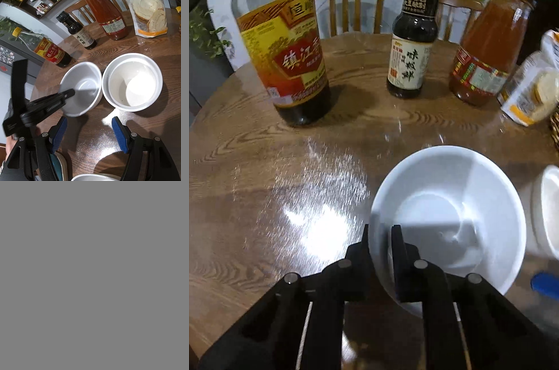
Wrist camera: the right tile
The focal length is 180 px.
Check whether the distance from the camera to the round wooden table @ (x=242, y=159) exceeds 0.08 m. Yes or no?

yes

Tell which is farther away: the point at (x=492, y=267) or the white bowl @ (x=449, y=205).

the white bowl @ (x=449, y=205)

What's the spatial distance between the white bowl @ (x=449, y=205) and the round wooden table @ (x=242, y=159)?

0.228 m

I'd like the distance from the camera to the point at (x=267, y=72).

0.097 m

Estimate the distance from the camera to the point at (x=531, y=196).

0.152 m

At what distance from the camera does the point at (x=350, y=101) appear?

0.189 m

